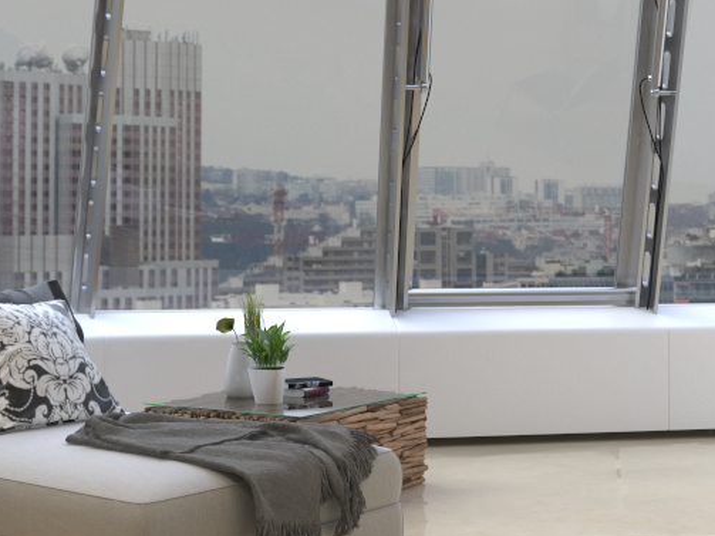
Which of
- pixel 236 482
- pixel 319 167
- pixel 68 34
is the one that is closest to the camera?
pixel 236 482

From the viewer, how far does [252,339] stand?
556 cm

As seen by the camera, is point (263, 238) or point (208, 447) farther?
point (263, 238)

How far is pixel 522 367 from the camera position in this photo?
6950 millimetres

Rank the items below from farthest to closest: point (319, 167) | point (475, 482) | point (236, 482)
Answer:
1. point (319, 167)
2. point (475, 482)
3. point (236, 482)

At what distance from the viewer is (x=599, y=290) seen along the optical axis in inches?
289

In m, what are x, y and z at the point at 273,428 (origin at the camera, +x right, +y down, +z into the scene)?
(-0.28, 0.54, 4.31)

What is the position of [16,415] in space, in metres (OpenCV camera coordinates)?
(-1.20, 0.52, 4.59)

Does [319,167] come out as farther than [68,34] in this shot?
Yes

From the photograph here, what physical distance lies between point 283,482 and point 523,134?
377 cm

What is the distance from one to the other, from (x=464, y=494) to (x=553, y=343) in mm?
1562

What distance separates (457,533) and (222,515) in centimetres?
142

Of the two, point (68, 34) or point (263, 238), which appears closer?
point (68, 34)

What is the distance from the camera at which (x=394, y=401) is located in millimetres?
5736

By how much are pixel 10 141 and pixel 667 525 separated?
380cm

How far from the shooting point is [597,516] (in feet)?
16.9

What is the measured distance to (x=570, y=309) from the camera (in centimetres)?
727

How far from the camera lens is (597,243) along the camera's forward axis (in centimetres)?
741

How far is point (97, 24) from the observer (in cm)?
665

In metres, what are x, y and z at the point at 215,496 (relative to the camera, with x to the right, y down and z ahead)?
(-0.41, 0.66, 3.75)

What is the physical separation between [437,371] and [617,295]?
1.25m

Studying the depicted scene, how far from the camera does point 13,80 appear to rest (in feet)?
21.3

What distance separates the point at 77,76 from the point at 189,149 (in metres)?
0.71
